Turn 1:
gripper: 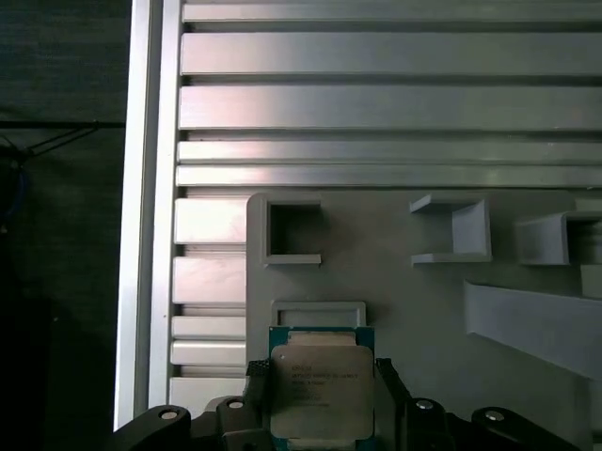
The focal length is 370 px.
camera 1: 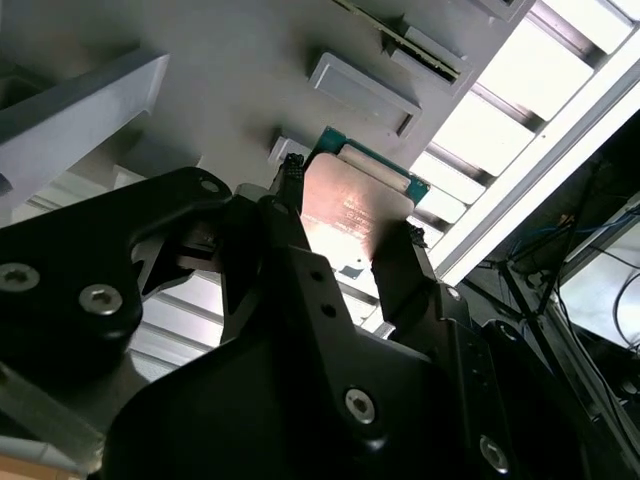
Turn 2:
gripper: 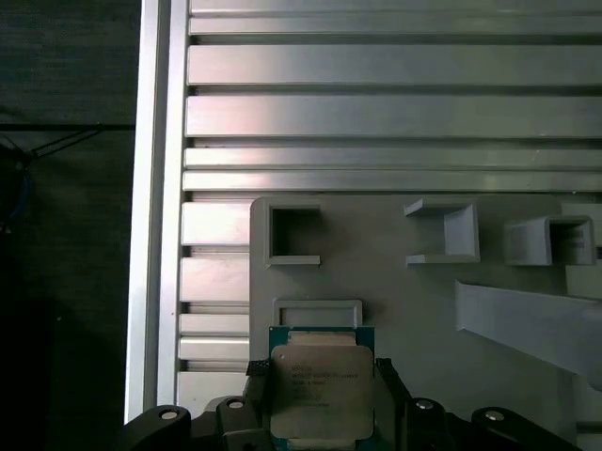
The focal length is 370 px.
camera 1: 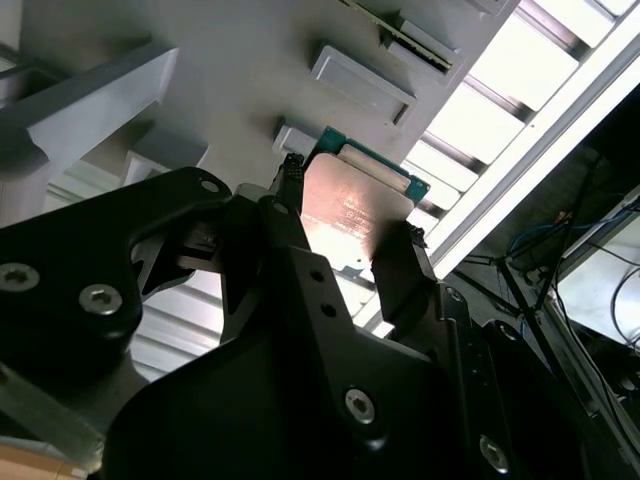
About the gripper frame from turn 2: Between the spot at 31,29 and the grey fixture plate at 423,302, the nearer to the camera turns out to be the grey fixture plate at 423,302.
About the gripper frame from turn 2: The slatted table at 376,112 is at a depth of 27.3 cm.
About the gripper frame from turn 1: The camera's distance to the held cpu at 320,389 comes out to 15.1 cm.
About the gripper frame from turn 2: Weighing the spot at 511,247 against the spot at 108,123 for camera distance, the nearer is the spot at 511,247.
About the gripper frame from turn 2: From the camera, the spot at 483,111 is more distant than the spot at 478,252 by 5.4 cm.
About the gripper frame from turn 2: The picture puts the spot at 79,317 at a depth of 109.7 cm.
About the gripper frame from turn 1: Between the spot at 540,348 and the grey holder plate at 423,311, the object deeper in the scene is the grey holder plate at 423,311.
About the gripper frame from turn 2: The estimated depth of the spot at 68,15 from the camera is 120.7 cm.
